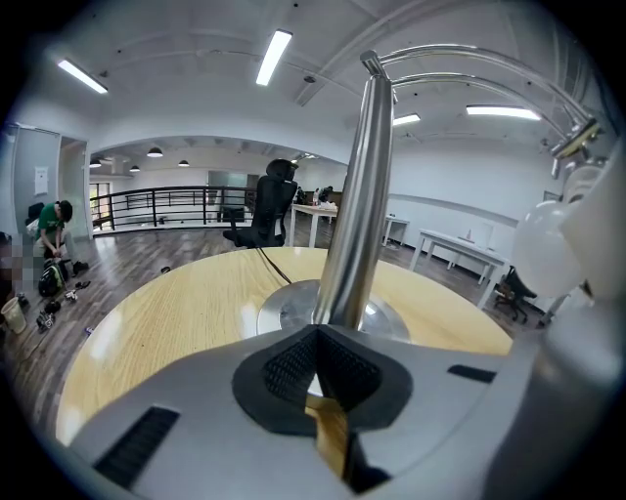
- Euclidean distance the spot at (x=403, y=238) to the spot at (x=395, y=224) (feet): 1.7
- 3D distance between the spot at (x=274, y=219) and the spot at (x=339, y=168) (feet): 15.8
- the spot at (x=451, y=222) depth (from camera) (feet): 9.3
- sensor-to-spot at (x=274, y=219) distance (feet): 4.3
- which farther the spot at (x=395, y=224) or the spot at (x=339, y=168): spot at (x=339, y=168)
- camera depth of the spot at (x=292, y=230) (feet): 8.1
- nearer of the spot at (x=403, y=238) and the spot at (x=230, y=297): spot at (x=230, y=297)
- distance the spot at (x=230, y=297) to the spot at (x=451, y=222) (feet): 14.5
